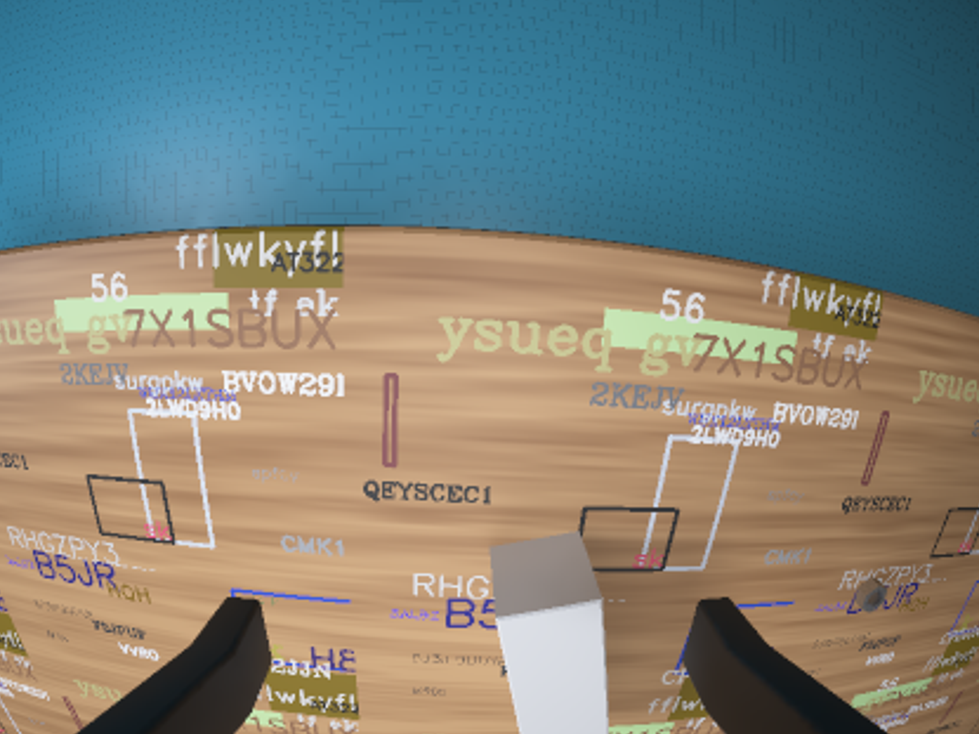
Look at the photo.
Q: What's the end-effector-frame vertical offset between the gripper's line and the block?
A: The block is 5.0 cm down.
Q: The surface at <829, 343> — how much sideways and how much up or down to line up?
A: 14.5 cm right and 5.9 cm up.
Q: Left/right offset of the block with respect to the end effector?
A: From here, 2.9 cm right.
